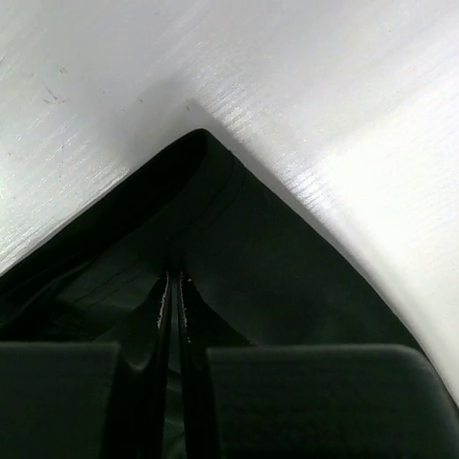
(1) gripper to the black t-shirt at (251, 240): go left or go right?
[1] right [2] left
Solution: 1
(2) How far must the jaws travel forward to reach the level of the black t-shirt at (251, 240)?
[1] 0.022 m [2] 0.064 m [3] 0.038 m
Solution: 1
